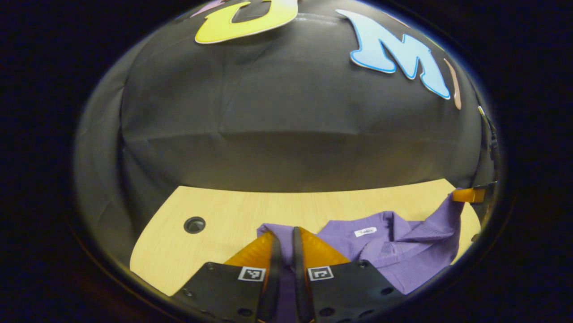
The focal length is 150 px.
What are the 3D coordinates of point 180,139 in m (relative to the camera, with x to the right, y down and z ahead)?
(-0.296, -0.081, 0.313)

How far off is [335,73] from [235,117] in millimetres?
247

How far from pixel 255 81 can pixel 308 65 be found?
0.119m

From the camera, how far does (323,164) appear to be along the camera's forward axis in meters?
0.345

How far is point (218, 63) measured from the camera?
0.724 feet

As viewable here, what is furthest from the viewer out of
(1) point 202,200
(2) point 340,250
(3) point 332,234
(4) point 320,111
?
(1) point 202,200

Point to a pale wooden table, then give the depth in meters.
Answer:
[215, 211], 0.295 meters

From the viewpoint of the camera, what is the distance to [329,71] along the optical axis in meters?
0.234

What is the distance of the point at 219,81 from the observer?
24.5 centimetres

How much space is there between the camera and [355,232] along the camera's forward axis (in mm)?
243

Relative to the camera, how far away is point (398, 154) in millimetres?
323

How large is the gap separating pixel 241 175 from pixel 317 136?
0.222m

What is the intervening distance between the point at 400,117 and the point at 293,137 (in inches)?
11.67

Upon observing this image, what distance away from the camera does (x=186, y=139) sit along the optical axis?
31.4cm

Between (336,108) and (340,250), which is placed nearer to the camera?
(340,250)

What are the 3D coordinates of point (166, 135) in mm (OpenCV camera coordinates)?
(-358, -98, 306)

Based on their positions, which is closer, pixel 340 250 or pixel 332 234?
pixel 340 250

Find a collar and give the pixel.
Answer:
(394, 251)

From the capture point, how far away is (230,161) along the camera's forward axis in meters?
0.344
